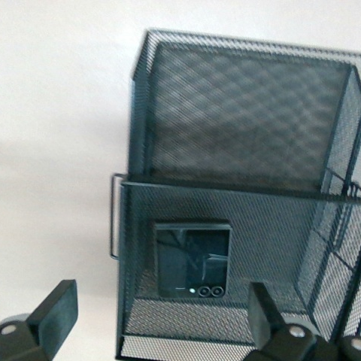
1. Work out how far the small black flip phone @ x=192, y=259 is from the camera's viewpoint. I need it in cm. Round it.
28
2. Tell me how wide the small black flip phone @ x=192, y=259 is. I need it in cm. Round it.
7
